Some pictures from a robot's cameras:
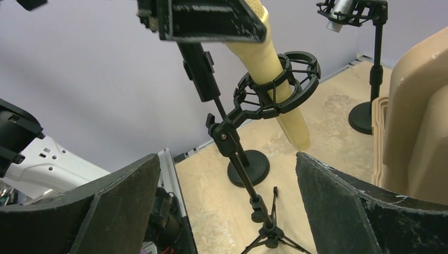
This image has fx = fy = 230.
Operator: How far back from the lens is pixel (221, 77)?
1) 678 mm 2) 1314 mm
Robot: 1)
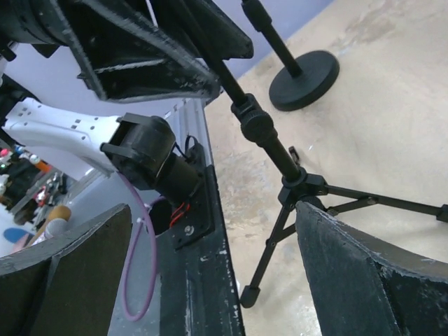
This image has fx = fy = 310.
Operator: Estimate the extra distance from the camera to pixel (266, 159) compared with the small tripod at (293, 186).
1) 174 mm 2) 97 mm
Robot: 1)
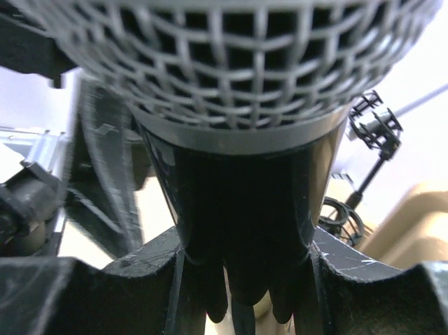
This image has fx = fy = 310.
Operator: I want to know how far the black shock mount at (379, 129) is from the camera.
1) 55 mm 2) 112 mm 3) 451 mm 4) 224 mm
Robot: 3)
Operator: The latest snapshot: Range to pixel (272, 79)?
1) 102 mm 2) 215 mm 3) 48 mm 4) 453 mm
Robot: 3)
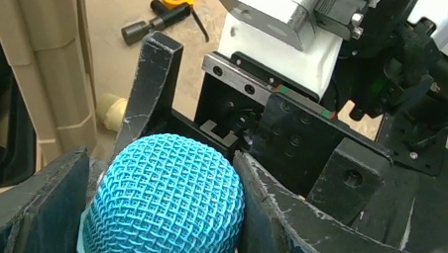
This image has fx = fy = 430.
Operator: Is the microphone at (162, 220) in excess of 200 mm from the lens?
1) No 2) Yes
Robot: 1)
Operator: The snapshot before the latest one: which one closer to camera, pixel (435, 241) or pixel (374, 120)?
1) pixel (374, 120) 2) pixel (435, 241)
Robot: 2)
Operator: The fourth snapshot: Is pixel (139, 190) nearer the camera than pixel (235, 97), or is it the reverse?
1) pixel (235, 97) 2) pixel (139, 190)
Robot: 2)
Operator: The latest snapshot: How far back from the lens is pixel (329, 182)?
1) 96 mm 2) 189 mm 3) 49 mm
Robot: 2)
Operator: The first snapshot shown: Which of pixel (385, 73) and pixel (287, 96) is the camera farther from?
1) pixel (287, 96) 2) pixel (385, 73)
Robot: 2)
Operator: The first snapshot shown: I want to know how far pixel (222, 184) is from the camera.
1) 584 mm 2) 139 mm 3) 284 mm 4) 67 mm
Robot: 1)
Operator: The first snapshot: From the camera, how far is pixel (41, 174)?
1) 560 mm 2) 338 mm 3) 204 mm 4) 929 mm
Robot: 2)
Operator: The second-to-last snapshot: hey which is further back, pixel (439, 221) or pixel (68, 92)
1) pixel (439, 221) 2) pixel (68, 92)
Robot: 2)
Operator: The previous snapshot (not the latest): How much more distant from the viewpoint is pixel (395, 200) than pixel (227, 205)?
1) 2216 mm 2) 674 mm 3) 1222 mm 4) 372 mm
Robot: 2)
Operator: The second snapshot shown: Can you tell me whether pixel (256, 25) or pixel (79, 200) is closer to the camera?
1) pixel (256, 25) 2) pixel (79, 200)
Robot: 1)
